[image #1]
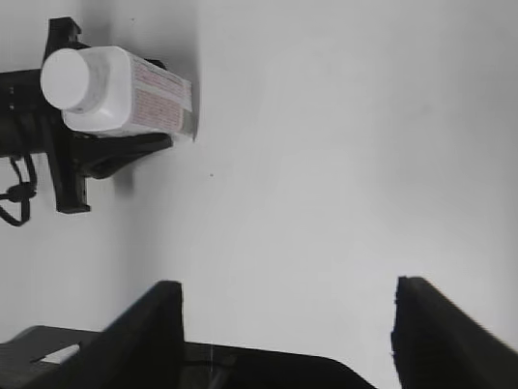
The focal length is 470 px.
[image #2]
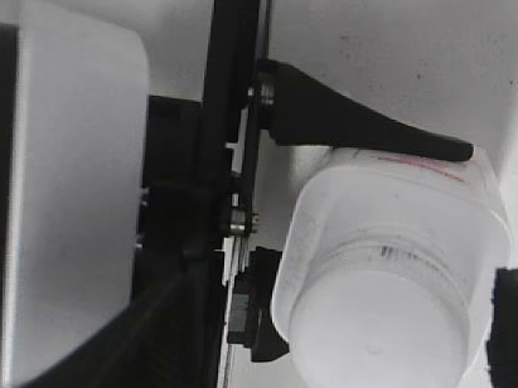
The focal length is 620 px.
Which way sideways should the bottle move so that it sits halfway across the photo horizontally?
Left.
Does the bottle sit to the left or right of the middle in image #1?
Left.
